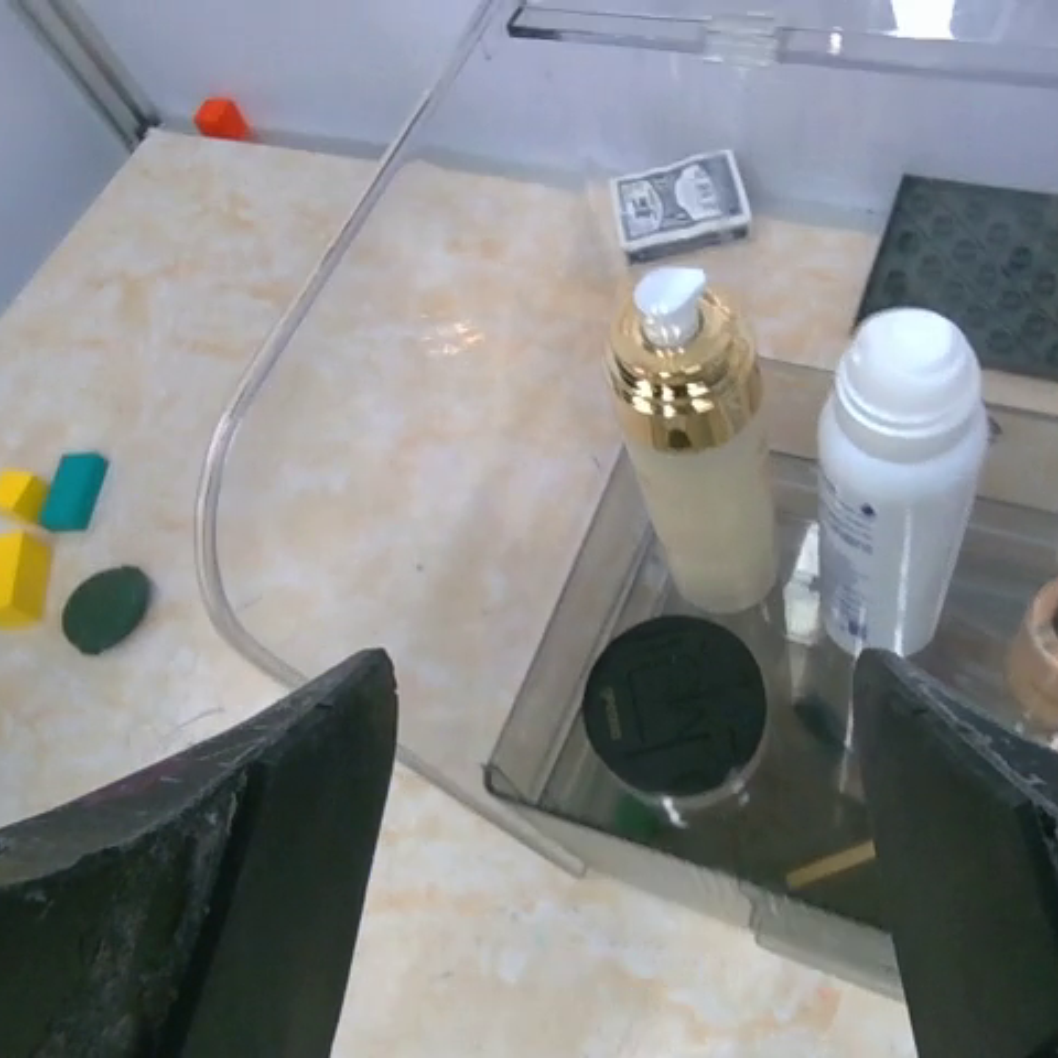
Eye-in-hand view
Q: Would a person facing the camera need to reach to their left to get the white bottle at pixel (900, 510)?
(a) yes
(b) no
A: (a)
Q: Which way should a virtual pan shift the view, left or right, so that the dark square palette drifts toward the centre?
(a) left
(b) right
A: (b)
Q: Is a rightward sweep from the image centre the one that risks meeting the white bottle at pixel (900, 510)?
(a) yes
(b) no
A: (a)
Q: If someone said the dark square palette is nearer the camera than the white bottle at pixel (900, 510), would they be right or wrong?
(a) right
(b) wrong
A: (b)
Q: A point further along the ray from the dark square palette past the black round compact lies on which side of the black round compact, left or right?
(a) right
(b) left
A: (b)
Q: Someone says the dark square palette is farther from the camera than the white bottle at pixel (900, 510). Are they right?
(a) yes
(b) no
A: (a)
